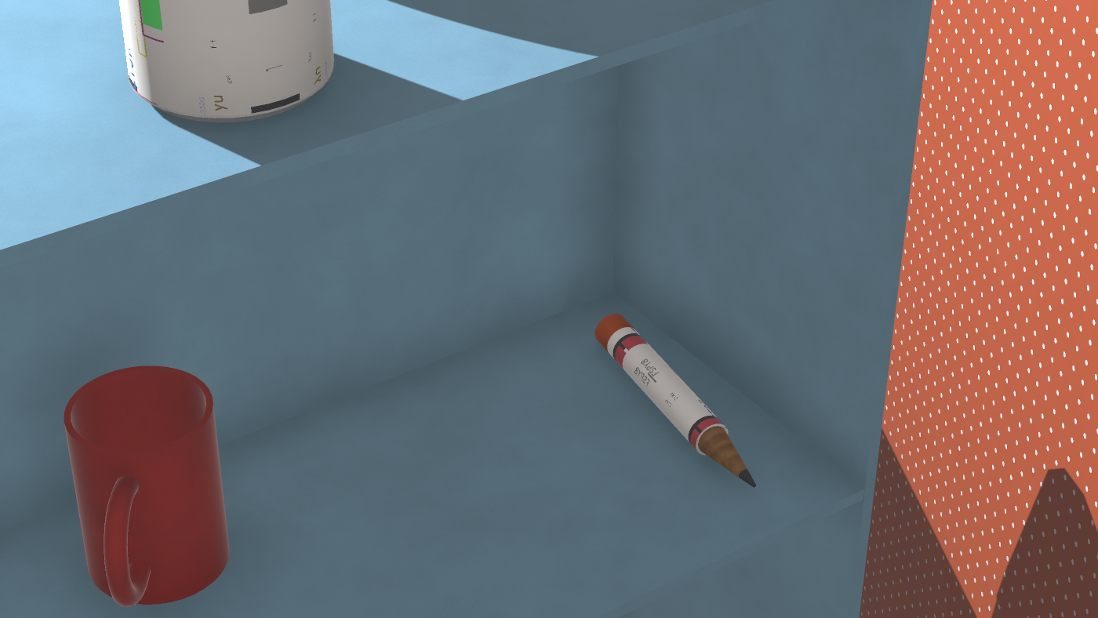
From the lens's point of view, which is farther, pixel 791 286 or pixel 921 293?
pixel 921 293

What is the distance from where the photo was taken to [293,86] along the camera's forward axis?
2.389 feet

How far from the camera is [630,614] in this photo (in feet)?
4.127

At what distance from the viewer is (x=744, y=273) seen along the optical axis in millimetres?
1036

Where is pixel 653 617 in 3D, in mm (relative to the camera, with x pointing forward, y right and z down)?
(1235, 62, 184)

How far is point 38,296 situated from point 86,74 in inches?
7.88

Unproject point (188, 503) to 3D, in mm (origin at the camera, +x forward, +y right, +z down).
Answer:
(918, -160, 86)

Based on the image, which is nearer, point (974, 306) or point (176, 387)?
point (176, 387)

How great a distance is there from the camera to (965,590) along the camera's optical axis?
5.714 feet

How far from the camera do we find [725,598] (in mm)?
1157

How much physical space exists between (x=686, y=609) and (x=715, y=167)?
0.977 ft

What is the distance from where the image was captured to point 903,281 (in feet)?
5.992

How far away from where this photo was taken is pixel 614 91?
1.078 m

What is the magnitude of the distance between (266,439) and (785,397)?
0.858ft

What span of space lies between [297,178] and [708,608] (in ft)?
1.202

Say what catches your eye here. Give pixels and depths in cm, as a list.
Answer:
- marker [670, 394]: 104.5 cm

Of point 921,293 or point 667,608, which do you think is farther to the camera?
point 921,293

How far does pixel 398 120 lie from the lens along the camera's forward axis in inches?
28.78
